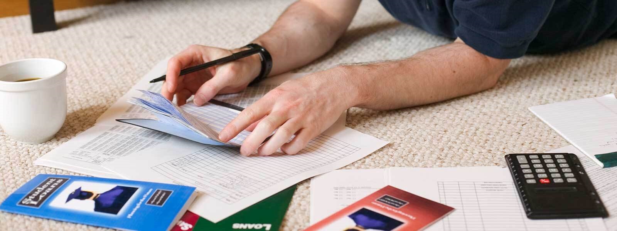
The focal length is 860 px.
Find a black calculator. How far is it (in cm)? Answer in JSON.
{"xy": [555, 186], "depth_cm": 74.8}
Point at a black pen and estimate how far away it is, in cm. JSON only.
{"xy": [214, 62], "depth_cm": 92.1}
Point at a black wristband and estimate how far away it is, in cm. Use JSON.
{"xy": [264, 63], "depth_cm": 100.0}
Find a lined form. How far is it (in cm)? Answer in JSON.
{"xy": [242, 171], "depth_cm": 79.1}
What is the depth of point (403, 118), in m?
0.918
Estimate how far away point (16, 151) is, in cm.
84.1
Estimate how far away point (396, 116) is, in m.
0.921
